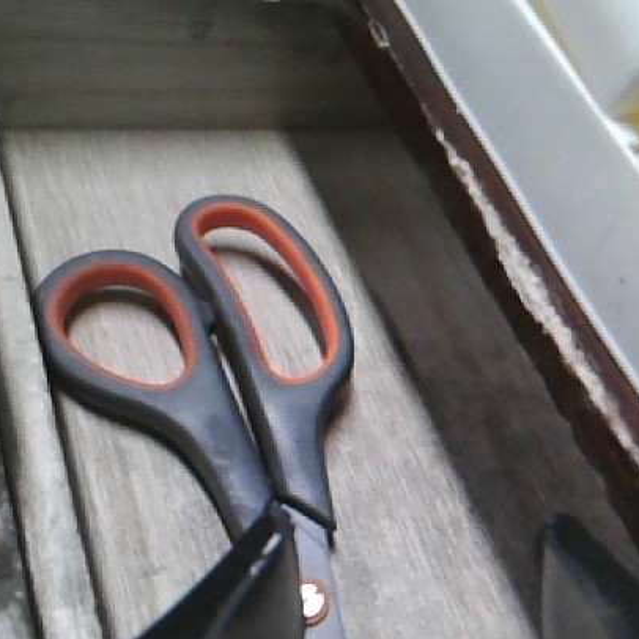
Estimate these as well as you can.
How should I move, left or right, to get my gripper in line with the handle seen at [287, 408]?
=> Hmm, left.
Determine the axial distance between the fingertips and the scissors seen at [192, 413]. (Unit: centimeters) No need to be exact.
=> That'd be 8 cm.
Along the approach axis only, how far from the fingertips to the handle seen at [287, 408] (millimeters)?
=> Approx. 90 mm.
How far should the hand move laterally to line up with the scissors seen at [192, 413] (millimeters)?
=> For the scissors seen at [192, 413]: 59 mm to the left.
